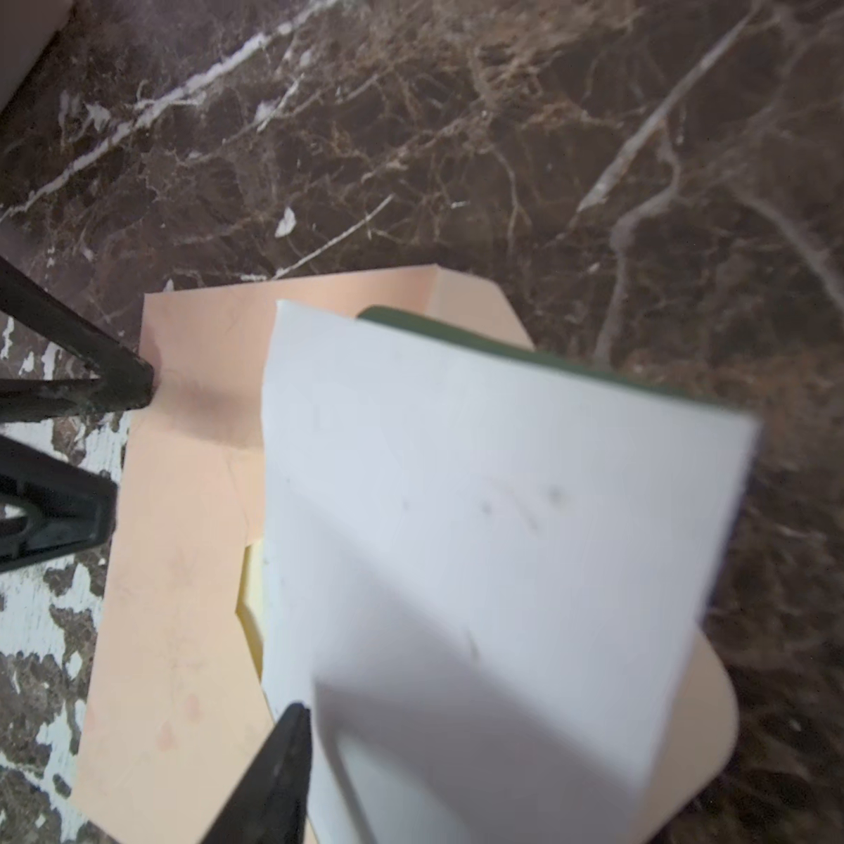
- the envelope relative offset (hand frame): Left by 6.5 centimeters, down by 4.8 centimeters, forward by 2.8 centimeters.
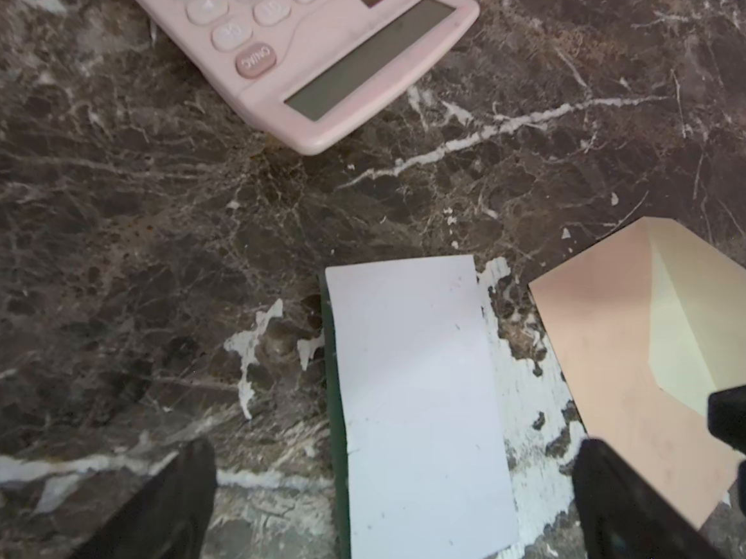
- the pink calculator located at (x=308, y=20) relative offset (hand frame): Left by 3.4 centimeters, up by 7.5 centimeters, forward by 14.5 centimeters.
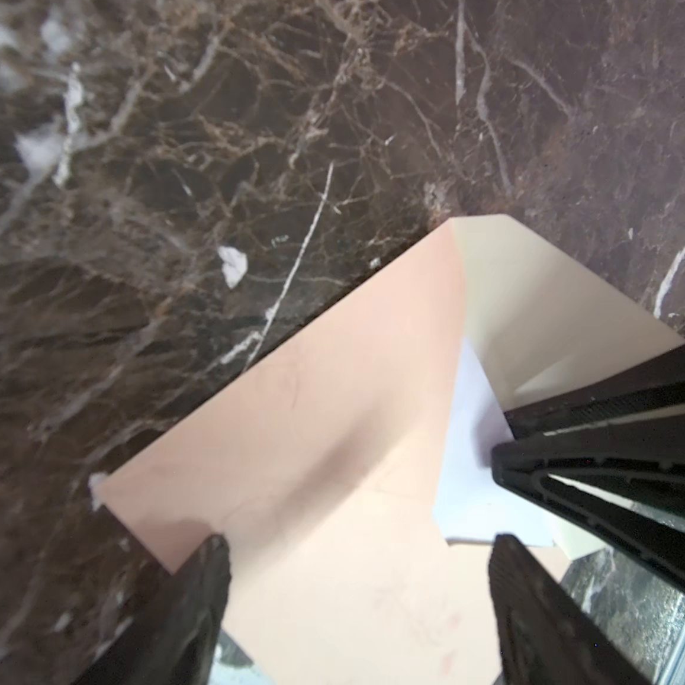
- the envelope located at (x=303, y=464) relative offset (hand frame): Left by 1.3 centimeters, up by 1.0 centimeters, forward by 1.8 centimeters.
